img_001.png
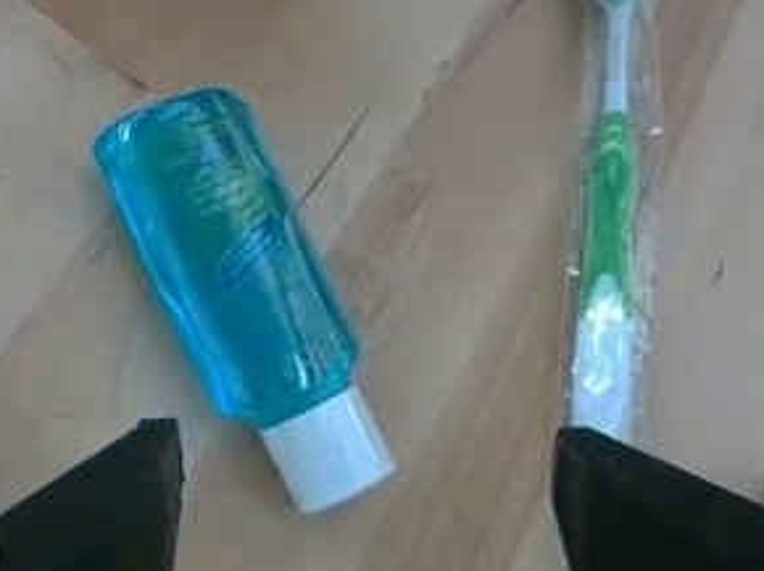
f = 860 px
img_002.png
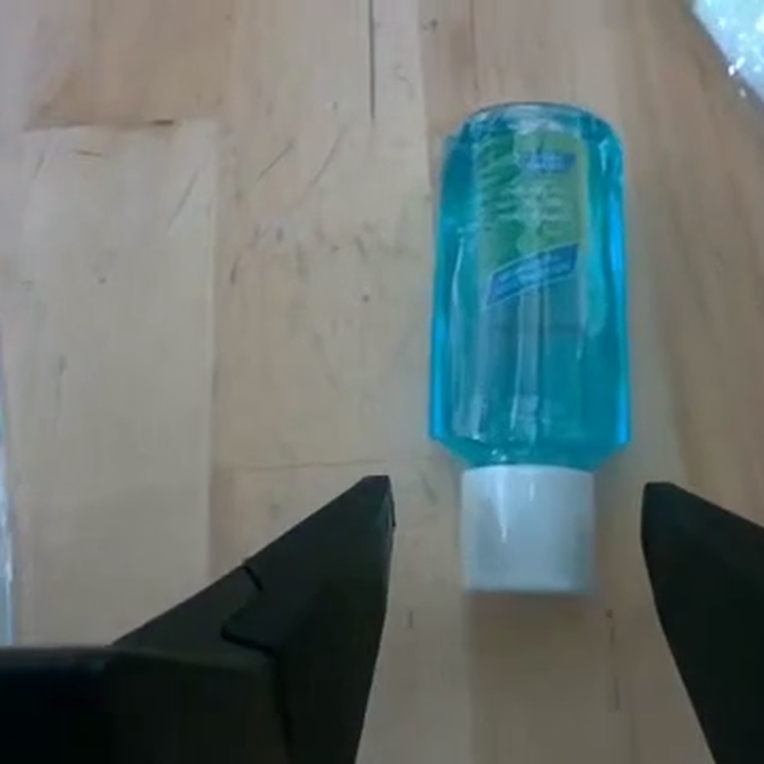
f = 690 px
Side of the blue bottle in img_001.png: left.
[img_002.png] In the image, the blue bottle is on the right.
